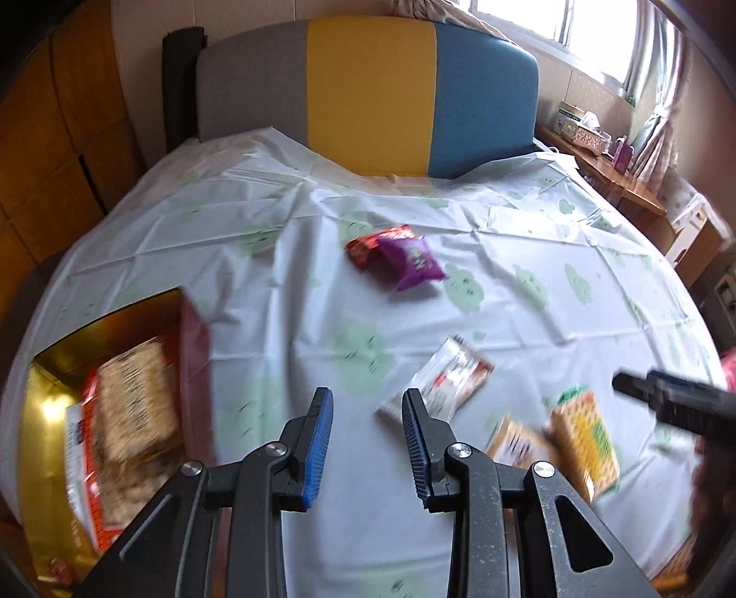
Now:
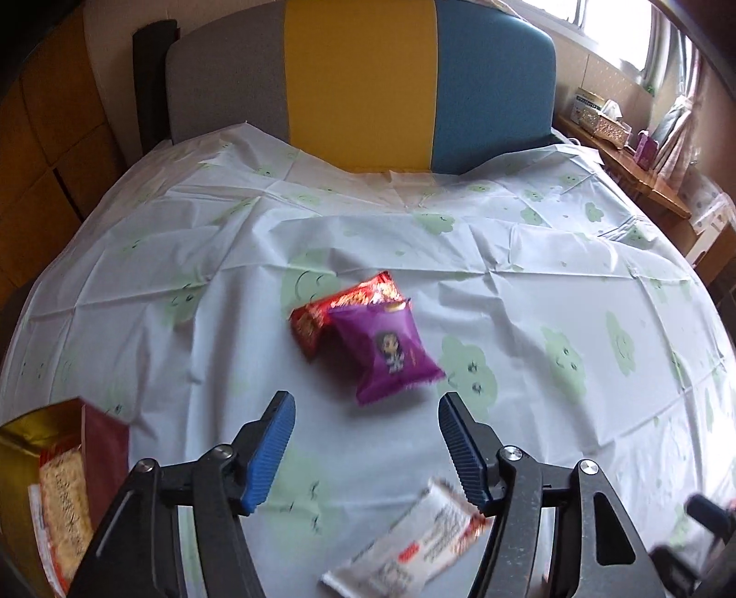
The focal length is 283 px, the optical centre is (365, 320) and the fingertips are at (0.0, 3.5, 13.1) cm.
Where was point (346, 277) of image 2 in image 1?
[379, 227]
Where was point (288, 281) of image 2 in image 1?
[342, 227]
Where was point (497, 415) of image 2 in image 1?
[484, 308]
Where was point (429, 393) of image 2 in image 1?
[440, 289]
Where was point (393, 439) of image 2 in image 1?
[421, 313]
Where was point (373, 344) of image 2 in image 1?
[405, 253]
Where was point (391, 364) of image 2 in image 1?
[416, 264]
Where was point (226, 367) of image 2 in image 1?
[304, 274]
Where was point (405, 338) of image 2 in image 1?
[424, 252]
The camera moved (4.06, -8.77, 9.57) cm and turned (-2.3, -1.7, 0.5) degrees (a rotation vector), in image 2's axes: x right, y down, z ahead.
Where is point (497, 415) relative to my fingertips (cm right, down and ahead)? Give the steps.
Same point in image 1: (484, 308)
Lens distortion: too large to triangulate
Depth by eye ≈ 16.7 cm
Right of the camera ≈ 8.8 cm
Down from the camera ≈ 6.3 cm
Offset = (right, down, depth) - fingertips = (8.8, 6.3, 16.7) - (0.0, 3.5, 13.1) = (8.8, 2.8, 3.6) cm
Would closing now pinch that exact spot? no
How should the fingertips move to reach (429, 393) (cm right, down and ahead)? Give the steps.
Same point in image 1: (440, 289)
Lens distortion: small
Corrected for the turn = (440, 289) rotated by (2.3, 1.7, -0.5) degrees = (449, 276)
Shift in y = 276 - 393 = -117 px
Pixels from centre = 276 - 320 = -44 px
Depth = (focal length · move down - pixels from centre · move ahead) / shift = (283 · (-8.77) - (-44) · 9.57) / (-117) = (-2481.91 - (-421.08)) / (-117) = -2060.83 / (-117) = 17.6 cm
Right of the camera ≈ 4.2 cm
Down from the camera ≈ 4.7 cm
Offset = (right, down, depth) - fingertips = (4.2, 4.7, 17.6) - (0.0, 3.5, 13.1) = (4.2, 1.2, 4.5) cm
Would closing now pinch that exact spot? no
